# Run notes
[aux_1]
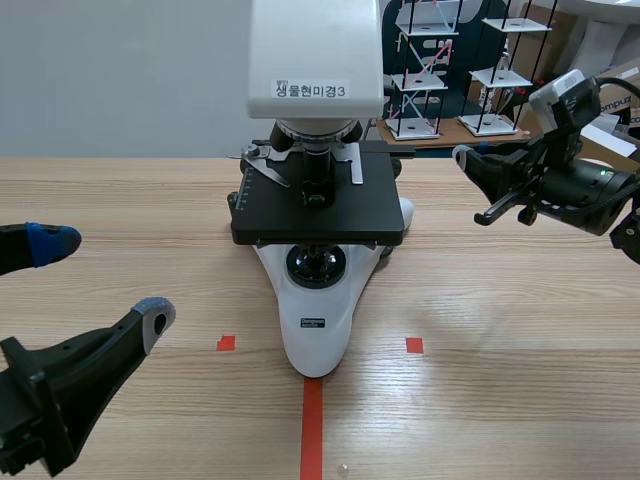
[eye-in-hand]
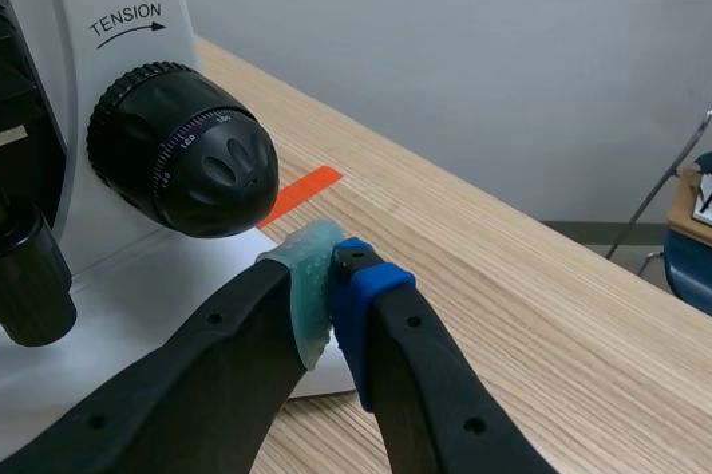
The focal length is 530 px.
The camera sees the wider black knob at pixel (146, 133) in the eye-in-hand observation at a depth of 177mm.
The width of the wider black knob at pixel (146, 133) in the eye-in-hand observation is 70mm.
